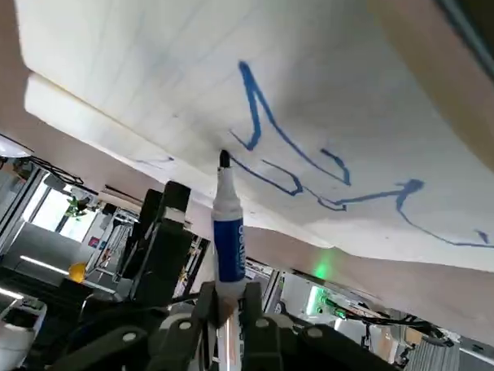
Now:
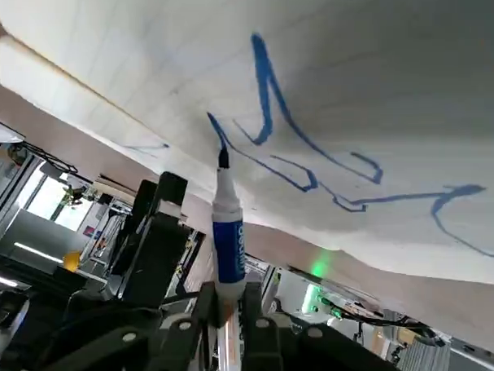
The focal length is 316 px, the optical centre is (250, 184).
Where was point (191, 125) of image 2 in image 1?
[193, 140]
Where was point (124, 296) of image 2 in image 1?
[135, 297]
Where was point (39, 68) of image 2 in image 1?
[62, 96]
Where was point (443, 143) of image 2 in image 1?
[389, 152]
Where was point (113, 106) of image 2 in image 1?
[125, 126]
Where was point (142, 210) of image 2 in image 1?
[150, 217]
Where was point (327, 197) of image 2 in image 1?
[312, 199]
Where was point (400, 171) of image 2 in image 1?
[364, 174]
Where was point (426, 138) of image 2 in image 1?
[376, 148]
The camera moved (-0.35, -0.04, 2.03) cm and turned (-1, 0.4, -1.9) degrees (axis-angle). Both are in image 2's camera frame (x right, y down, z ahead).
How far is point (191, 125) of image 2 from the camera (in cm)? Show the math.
Same point in image 1: (193, 140)
Lens distortion: small
Corrected for the turn = (193, 140) rotated by (1, -0.4, 1.9) degrees = (192, 132)
Disparity in y = 132 - 125 = 7 px, too small to triangulate
Depth ~ 12.0 cm
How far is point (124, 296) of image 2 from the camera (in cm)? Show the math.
Same point in image 1: (135, 297)
Lens distortion: small
Corrected for the turn = (135, 297) rotated by (1, -0.4, 1.9) degrees = (130, 287)
Disparity in y = 287 - 296 = -9 px, too small to triangulate
Depth ~ 20.5 cm
